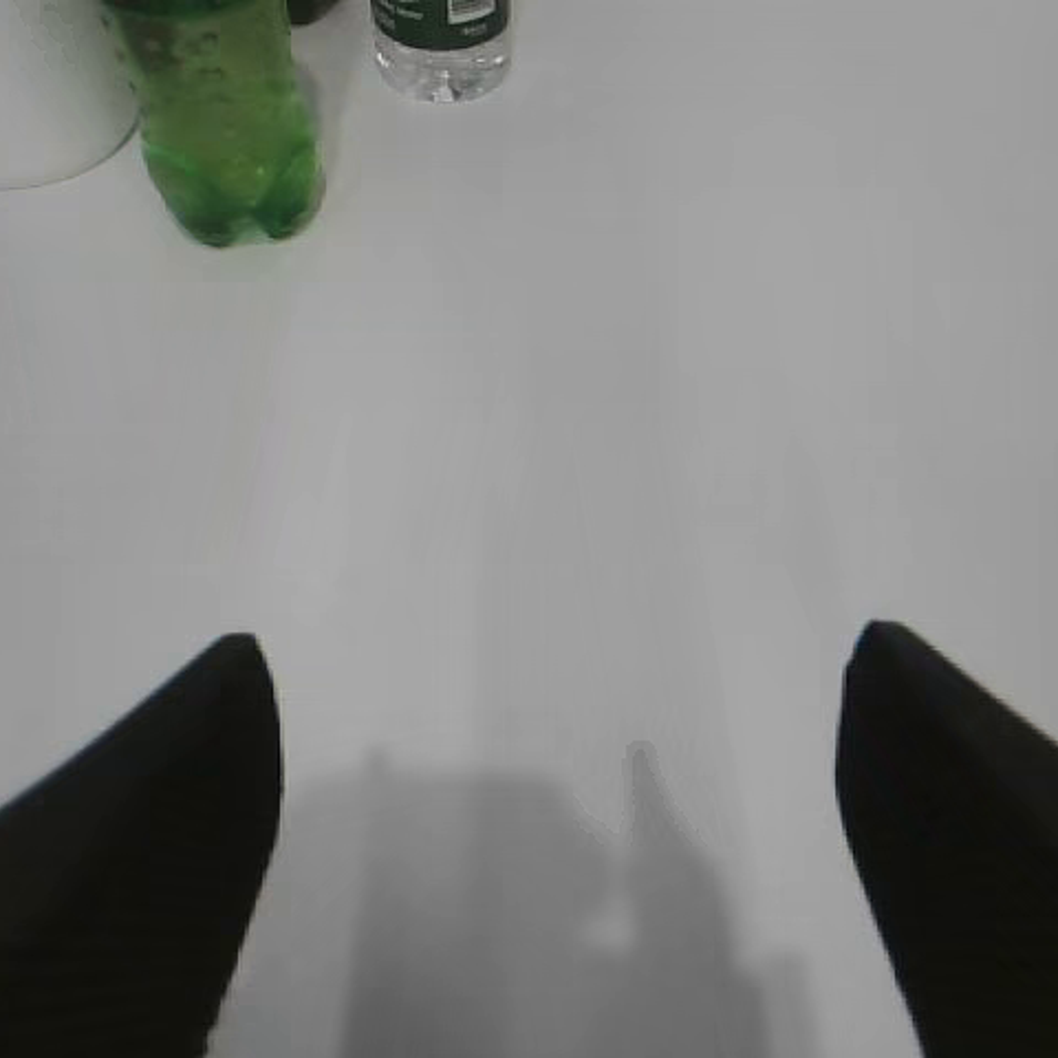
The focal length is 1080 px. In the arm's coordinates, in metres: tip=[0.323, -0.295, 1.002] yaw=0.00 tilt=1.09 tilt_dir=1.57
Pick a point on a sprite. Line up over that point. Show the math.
Sprite: at (217, 124)
Spot straight below the gripper: (555, 1037)
Offset right in the picture ≈ -0.107 m
Offset up in the picture ≈ 0.256 m
Picture right, in the arm's axes = (cos(yaw), sin(yaw)) = (cos(0.00), sin(0.00)) = (1.000, 0.000)
Picture up, in the arm's axes = (-sin(yaw), cos(yaw)) = (0.000, 1.000)
Move = offset right × picture right + offset up × picture up = -0.107 × (1.000, 0.000) + 0.256 × (0.000, 1.000) = (-0.107, 0.256) m
Goal = tip + move = (0.323, -0.295) + (-0.107, 0.256) = (0.216, -0.039) m
Length of the move = √((-0.107)² + 0.256²) = 0.277 m
Lined up already (within 0.02 m)? 0.277 ≥ 0.02, so no
